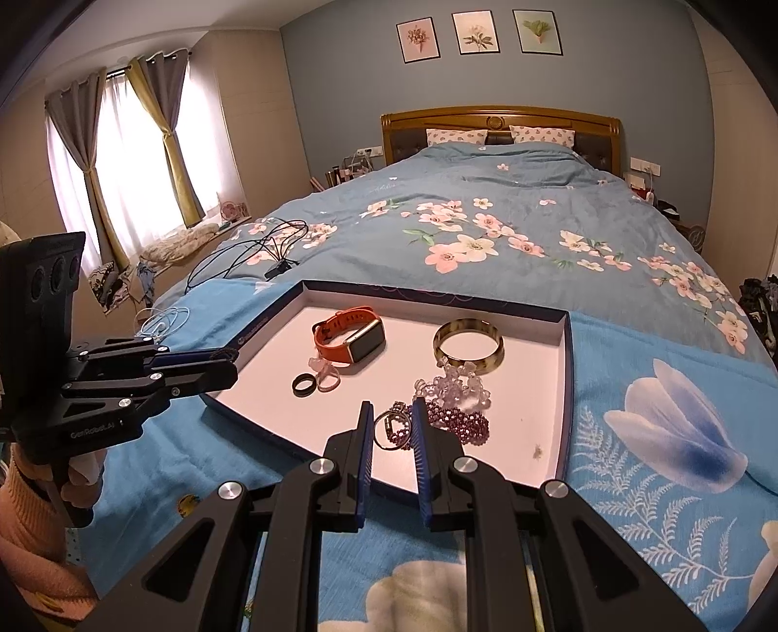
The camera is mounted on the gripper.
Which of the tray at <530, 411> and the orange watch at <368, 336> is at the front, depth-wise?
tray
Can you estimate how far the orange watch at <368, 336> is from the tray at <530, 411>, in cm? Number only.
15.0
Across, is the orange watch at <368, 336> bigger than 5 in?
no
